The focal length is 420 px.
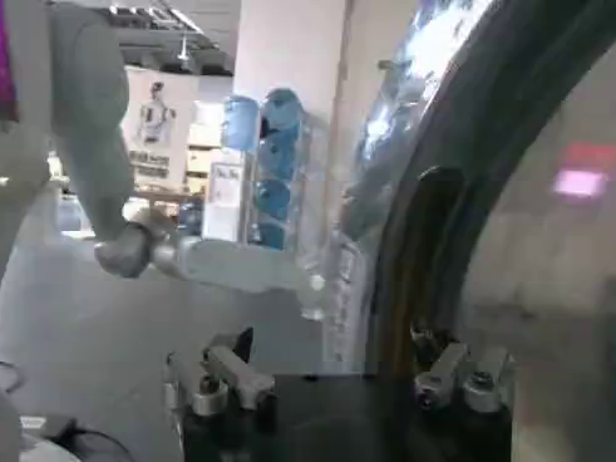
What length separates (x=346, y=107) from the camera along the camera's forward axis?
3302 millimetres

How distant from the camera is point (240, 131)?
3.29 metres

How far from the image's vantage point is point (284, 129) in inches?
126.71

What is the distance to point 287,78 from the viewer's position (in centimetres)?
342.9

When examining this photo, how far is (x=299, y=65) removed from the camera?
11.182 feet

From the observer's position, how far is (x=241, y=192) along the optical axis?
3.25 m

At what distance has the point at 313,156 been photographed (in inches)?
131.88

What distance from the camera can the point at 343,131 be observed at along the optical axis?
10.831 ft
